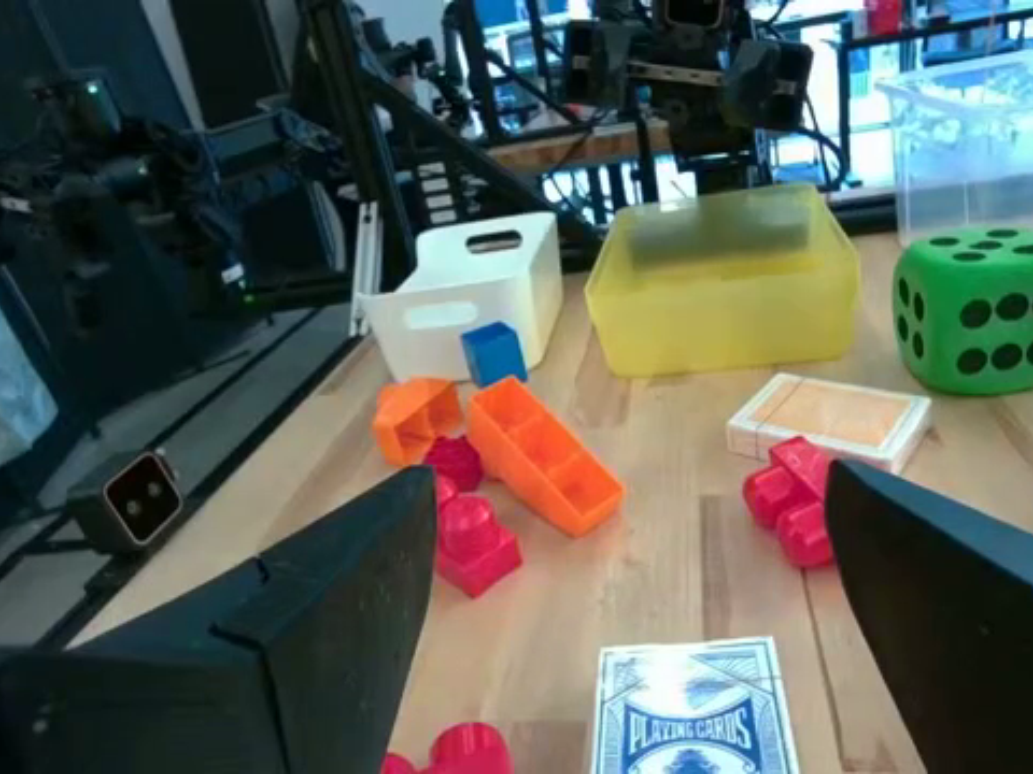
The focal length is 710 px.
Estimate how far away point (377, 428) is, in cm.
44.9
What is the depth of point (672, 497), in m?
0.375
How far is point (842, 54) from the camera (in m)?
3.929
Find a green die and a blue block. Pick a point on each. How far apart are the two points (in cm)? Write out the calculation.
Green die: at (986, 280), depth ≈ 37.5 cm
Blue block: at (493, 355), depth ≈ 46.8 cm
Difference across the image ≈ 27.8 cm
Depth difference = 46.8 - 37.5 = 9.3 cm
Total distance = √(difference across the image² + depth difference²) = √(27.8² + 9.3²) = 29.3 cm
